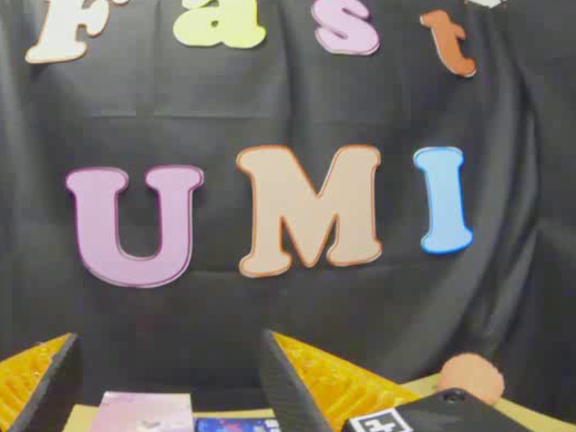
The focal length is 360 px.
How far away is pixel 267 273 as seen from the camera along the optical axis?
32.22 inches

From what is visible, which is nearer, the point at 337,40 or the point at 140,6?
the point at 140,6

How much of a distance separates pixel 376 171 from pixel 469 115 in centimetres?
45.3

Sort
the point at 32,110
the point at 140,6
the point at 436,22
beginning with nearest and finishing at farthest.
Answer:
the point at 32,110, the point at 140,6, the point at 436,22

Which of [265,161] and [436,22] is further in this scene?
[436,22]

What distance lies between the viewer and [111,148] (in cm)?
75.0

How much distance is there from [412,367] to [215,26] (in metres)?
1.18

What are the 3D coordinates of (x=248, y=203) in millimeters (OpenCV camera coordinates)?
(-88, -33, 818)

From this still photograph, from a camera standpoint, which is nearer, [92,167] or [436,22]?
[92,167]

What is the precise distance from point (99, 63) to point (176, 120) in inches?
11.01

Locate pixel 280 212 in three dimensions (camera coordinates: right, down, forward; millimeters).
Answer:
(-16, -10, 832)

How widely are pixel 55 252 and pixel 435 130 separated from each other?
3.547ft

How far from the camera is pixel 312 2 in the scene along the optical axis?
94.5 centimetres

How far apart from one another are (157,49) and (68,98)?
274 mm

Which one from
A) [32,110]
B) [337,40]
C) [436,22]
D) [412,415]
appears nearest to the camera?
[412,415]

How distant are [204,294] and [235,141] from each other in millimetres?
409

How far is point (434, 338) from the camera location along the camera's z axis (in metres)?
0.91

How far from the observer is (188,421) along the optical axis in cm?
48.7

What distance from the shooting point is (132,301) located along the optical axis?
75.2 centimetres

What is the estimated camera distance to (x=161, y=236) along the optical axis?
30.34 inches

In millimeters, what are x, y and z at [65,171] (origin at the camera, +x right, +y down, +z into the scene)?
(-510, -119, 724)

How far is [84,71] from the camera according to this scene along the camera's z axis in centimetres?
73.5

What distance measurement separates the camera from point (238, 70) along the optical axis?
0.84 metres
